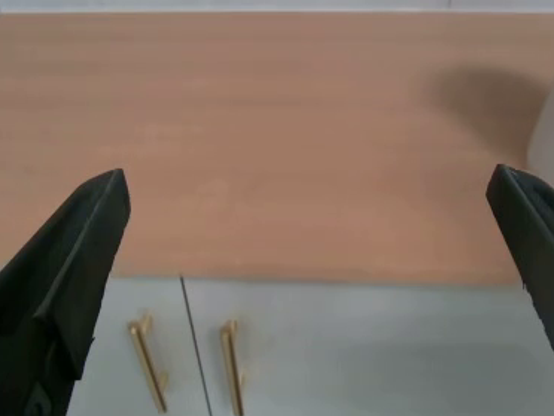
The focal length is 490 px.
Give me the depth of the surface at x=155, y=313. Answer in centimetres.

42

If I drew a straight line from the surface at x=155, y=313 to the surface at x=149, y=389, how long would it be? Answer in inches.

4

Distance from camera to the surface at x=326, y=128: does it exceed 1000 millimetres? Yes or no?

No

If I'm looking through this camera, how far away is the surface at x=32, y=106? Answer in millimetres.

575

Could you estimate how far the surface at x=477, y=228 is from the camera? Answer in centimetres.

40

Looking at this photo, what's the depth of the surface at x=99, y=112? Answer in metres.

0.56

